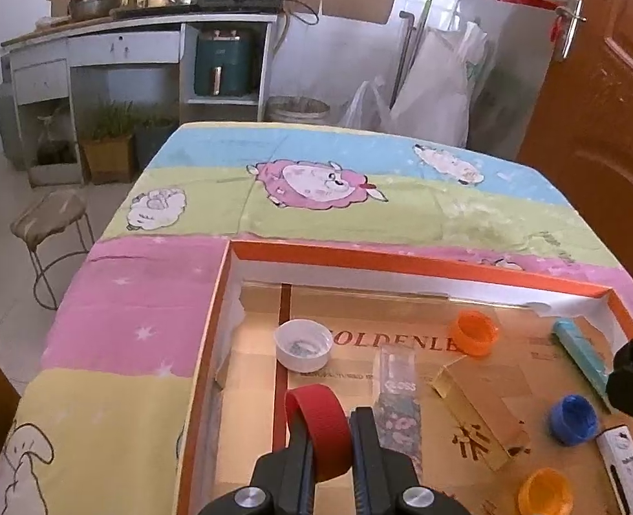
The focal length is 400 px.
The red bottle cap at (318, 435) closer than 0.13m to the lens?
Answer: Yes
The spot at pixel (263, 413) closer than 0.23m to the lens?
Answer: Yes
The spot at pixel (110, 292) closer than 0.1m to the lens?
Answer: No
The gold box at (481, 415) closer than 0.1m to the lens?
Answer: No
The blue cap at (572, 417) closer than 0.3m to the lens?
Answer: Yes
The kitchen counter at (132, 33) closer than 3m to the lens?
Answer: Yes
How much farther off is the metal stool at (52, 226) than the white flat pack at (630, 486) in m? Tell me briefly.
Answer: Around 0.770m deeper.
